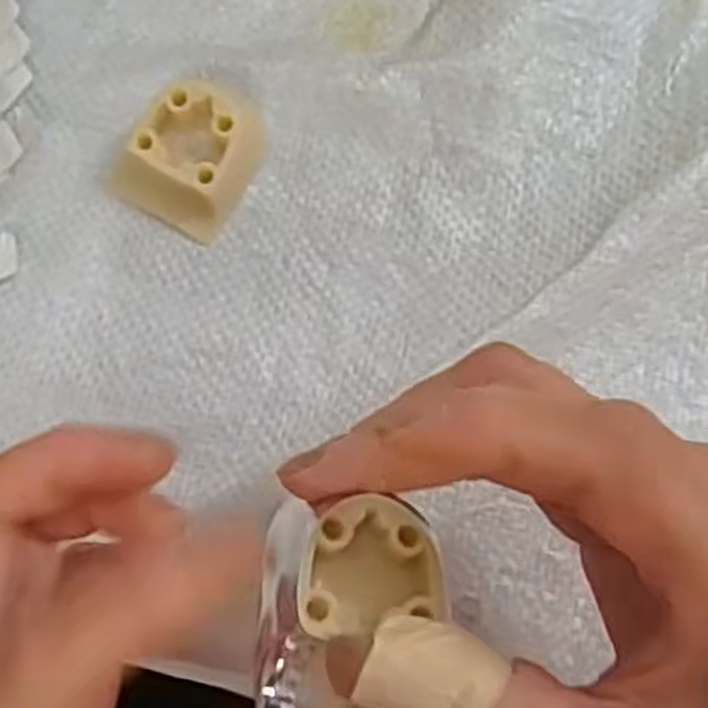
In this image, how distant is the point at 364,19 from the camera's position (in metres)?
0.289

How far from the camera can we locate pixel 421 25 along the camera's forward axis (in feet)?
0.939

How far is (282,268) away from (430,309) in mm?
47

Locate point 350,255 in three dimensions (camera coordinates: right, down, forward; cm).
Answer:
(-0.2, -3.1, 27.7)

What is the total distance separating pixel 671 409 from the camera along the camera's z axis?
276 mm

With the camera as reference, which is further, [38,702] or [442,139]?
[442,139]

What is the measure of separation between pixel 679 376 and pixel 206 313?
143 millimetres

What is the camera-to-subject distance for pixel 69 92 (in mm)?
278

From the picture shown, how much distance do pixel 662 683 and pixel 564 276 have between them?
13.4 cm

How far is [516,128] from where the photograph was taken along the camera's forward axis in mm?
284

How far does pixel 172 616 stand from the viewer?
0.149 metres

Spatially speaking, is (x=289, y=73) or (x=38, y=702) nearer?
(x=38, y=702)

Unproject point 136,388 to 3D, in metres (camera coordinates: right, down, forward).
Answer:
(-0.065, 0.010, 0.260)

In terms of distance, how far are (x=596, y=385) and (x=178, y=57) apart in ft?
0.542

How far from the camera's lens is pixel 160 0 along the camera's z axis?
0.934ft

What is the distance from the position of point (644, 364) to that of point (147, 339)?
149 mm

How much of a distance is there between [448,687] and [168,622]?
0.177 ft

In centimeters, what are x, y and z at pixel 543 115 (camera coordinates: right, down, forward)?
(5.9, -7.5, 28.7)

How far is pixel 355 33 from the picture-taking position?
11.29 inches

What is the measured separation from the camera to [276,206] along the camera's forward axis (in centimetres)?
27.7
